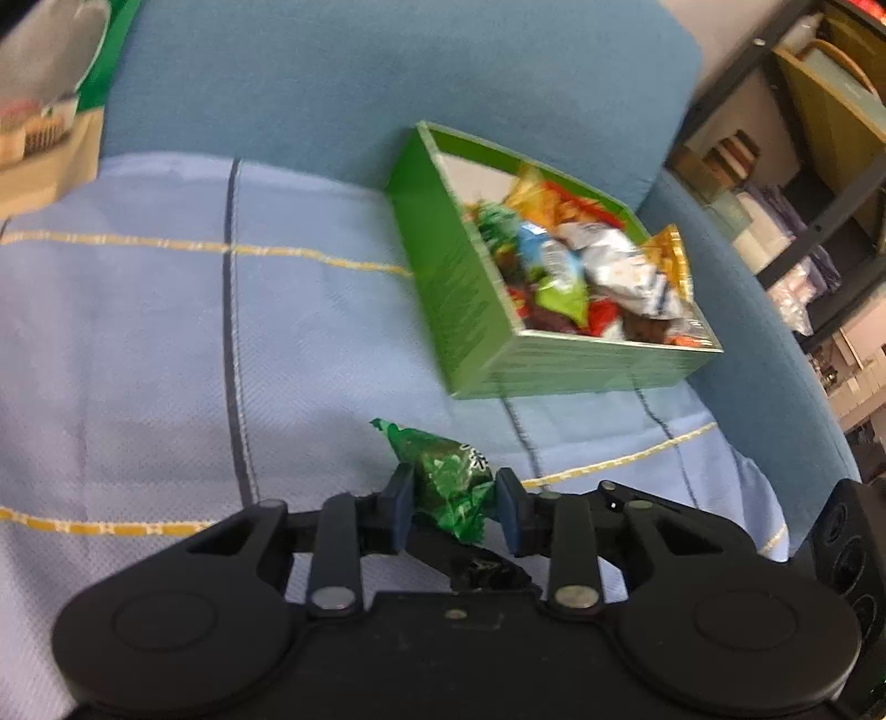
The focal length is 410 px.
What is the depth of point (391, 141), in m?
0.284
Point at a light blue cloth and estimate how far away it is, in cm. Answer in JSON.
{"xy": [138, 344], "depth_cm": 14.5}
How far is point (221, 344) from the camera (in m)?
0.171
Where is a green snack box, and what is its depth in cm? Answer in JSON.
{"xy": [459, 309], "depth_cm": 22.5}
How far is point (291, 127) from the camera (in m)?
0.241
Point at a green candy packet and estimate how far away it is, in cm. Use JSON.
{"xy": [452, 488], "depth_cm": 13.3}
